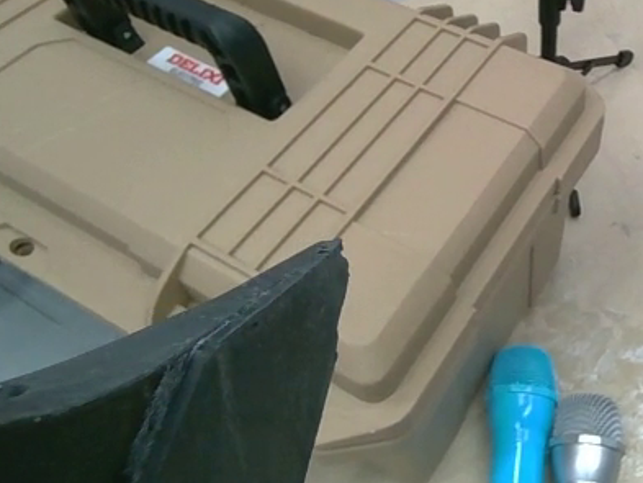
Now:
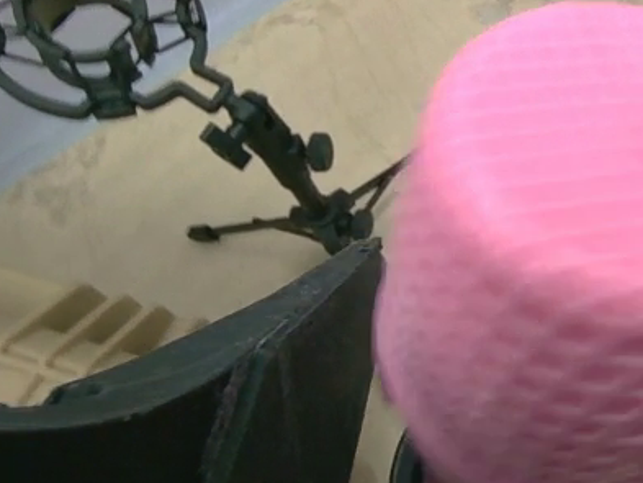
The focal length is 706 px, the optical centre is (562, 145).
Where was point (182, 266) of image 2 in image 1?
hidden
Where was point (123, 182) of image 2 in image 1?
hidden
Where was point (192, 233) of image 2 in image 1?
hidden
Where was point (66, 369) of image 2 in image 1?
[457, 29]
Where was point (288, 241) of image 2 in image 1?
hidden
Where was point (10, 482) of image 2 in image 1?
on the gripper
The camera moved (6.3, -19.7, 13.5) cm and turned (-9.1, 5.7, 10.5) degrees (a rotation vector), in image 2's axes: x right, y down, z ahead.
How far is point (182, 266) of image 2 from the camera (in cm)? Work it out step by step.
Match in image 1: hidden, so can't triangulate
Depth by eye: about 50.1 cm
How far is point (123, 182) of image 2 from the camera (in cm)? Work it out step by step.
Match in image 1: hidden, so can't triangulate
Depth by eye: about 53.4 cm
